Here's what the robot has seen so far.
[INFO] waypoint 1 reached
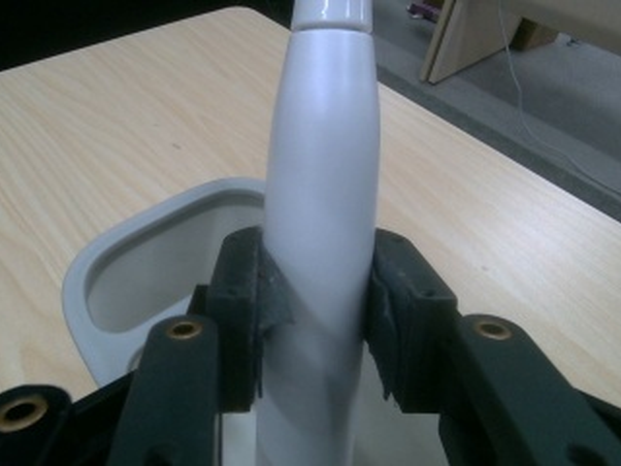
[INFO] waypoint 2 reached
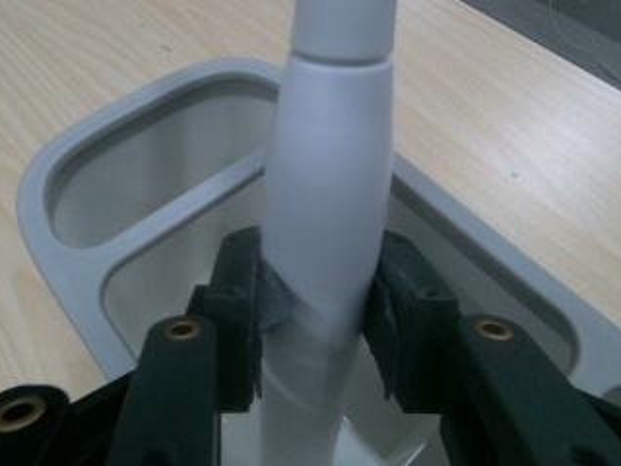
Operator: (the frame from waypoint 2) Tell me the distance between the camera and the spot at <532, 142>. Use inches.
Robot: about 10.3 in
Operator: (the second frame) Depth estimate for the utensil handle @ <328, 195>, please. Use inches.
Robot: about 3.0 in
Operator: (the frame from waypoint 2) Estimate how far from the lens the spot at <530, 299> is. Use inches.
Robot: about 3.6 in
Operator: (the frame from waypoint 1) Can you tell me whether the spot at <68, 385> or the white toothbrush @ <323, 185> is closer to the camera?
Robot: the white toothbrush @ <323, 185>
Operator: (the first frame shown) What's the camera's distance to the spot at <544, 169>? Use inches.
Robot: about 51.5 in
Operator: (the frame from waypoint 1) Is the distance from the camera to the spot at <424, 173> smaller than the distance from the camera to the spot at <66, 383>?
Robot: no
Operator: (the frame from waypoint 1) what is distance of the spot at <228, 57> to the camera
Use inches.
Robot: about 15.9 in
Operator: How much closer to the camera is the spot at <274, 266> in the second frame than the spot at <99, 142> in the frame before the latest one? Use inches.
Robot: 8.6 in
